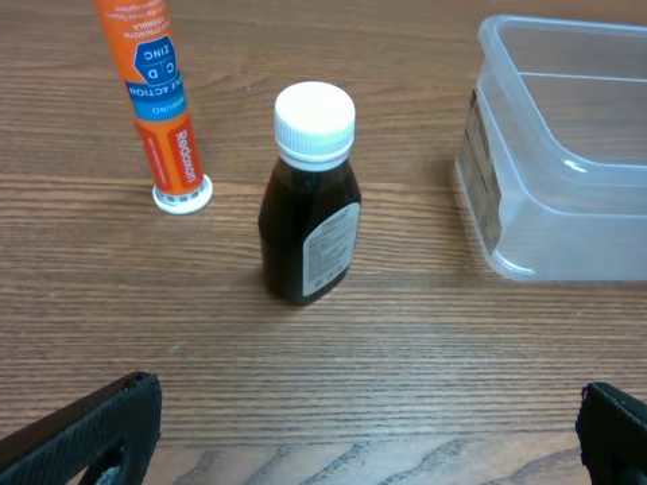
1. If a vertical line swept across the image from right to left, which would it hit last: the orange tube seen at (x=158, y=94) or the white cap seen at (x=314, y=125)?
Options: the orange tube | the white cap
the orange tube
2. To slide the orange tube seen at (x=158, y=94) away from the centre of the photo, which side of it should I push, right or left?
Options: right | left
right
